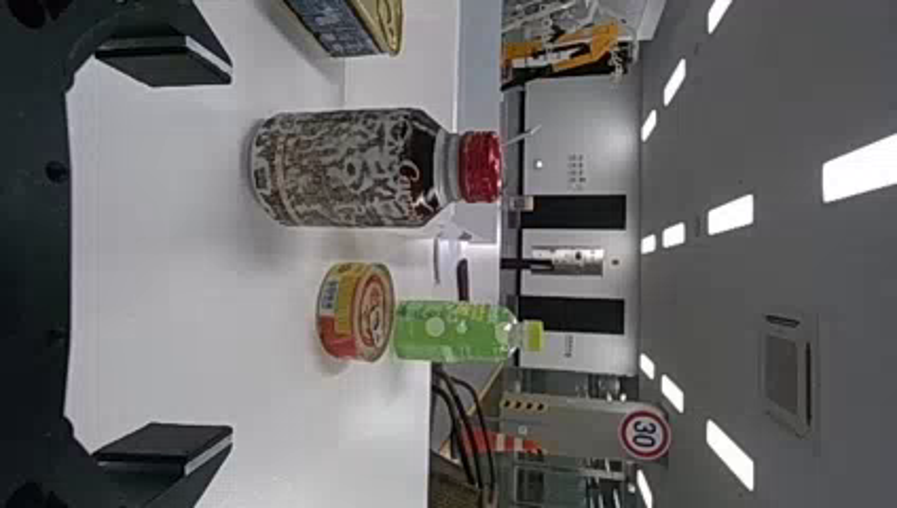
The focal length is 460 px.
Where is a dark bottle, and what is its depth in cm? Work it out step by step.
Pixel: (369, 168)
Edges: (376, 111), (376, 225)
Apparent size = 225 - 111 = 114 px
Actual size ~ 9.9 cm
Depth = focal length * actual size / apparent size = 460 * 9.9 / 114 = 39.9 cm
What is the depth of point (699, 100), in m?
6.42
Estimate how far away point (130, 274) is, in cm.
30.5
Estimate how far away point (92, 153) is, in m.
0.28
